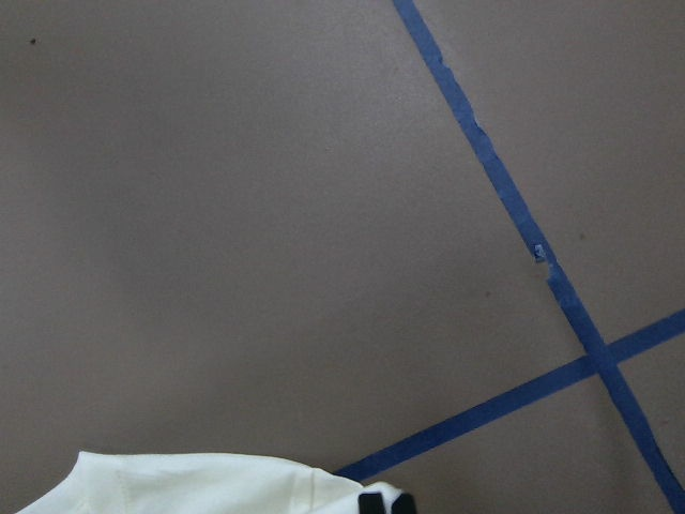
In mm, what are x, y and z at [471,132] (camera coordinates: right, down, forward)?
(69, -66, 266)

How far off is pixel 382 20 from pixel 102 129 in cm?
18.1

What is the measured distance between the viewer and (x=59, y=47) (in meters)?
0.32

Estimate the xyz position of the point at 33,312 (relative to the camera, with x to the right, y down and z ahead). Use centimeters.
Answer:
(-18.8, 3.4, 29.9)

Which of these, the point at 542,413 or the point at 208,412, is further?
the point at 208,412

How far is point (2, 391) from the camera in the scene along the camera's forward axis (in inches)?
11.66

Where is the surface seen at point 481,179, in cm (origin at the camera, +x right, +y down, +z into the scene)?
(7.3, -4.0, 26.2)

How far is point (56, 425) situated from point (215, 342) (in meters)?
0.11

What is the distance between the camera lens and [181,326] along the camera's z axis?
0.28 metres

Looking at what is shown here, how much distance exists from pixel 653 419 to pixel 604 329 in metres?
0.05

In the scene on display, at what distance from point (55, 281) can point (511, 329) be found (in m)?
0.27

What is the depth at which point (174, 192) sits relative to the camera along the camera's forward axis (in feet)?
0.96

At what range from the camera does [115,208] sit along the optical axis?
0.30 meters

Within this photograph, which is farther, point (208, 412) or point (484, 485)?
point (208, 412)

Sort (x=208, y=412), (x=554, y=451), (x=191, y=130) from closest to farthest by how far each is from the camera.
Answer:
(x=554, y=451), (x=208, y=412), (x=191, y=130)

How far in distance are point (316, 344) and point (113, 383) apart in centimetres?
12.2

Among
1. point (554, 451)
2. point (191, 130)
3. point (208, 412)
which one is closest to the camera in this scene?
point (554, 451)

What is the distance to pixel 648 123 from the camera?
252 mm

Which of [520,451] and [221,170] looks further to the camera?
[221,170]

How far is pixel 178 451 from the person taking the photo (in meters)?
0.27

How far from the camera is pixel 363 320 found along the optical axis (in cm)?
26.5

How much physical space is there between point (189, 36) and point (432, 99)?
153 millimetres

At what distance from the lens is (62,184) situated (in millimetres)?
305
